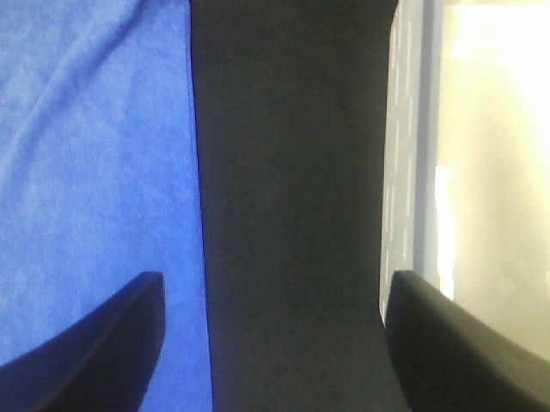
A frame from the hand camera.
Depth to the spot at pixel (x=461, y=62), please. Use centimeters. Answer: It's roughly 39.5 centimeters from the lens.
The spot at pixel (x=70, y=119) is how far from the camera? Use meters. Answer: Depth: 0.417 meters.
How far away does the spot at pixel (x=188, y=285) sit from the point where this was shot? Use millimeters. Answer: It's about 397 millimeters away.
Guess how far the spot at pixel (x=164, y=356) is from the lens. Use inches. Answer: Maybe 15.5 inches.
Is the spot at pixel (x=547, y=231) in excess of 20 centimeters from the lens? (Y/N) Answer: Y
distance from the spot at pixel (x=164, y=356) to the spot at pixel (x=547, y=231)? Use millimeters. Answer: Looks like 358 millimeters.
